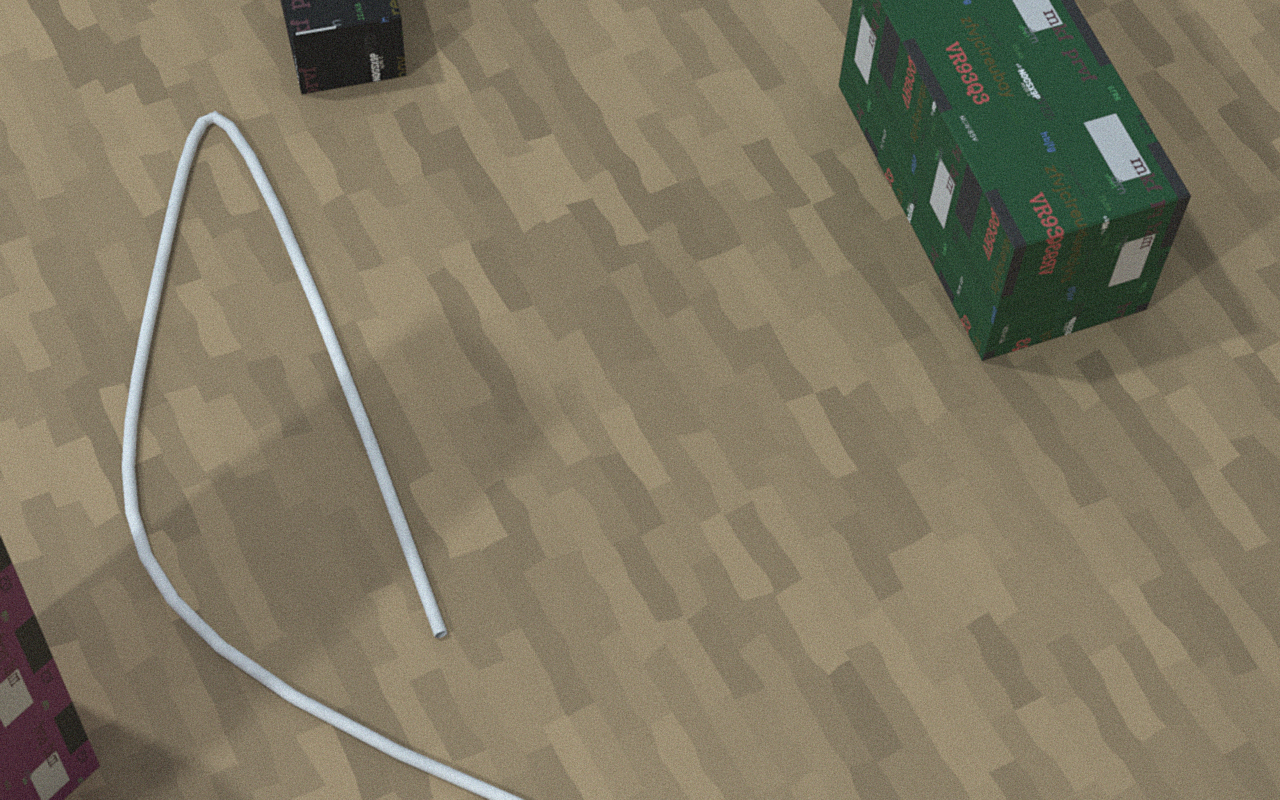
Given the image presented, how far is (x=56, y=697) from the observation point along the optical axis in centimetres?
73.5

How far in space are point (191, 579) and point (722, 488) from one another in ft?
0.62

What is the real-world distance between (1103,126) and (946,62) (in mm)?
61

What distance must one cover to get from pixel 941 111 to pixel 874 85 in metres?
0.06

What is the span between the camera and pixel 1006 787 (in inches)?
31.40

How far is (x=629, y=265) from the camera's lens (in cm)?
90.1

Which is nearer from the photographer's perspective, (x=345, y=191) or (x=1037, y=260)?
(x=1037, y=260)

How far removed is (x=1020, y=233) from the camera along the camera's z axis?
0.82 metres

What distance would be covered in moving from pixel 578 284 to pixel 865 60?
14.0 cm

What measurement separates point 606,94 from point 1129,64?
212 mm

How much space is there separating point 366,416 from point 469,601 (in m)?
0.08

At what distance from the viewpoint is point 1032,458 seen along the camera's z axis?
86.3cm

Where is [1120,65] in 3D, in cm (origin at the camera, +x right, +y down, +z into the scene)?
(19.4, -13.5, 95.9)

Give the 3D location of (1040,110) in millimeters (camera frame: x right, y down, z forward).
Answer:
(143, -104, 851)

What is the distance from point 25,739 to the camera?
0.73m

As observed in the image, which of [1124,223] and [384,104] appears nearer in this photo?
[1124,223]

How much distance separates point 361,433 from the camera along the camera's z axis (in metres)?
0.86

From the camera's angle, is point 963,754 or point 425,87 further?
point 425,87

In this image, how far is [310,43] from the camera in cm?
91.3

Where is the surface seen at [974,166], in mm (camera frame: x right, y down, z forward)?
(118, -82, 837)

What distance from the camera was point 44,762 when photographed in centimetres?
75.6
